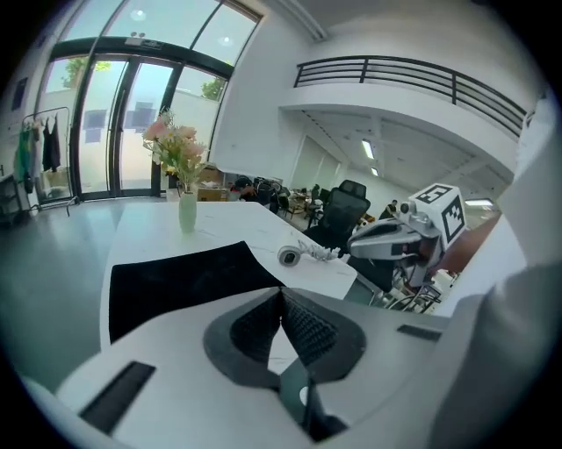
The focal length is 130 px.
Give the depth of pixel (196,250) relative to the camera.
A: 0.22 metres B: 0.33 metres
Answer: B
Which one is less deep in the scene, pixel (272,295) or pixel (300,119)?
A: pixel (272,295) B: pixel (300,119)
Answer: A
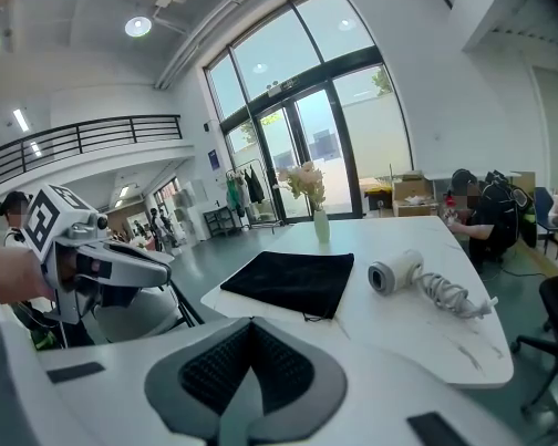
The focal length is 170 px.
Give the depth of pixel (299,241) relative to the camera.
A: 1.45 metres B: 0.72 metres
Answer: B
Which one is less deep in the scene, pixel (286,220) or pixel (338,260)?
A: pixel (286,220) B: pixel (338,260)
Answer: B
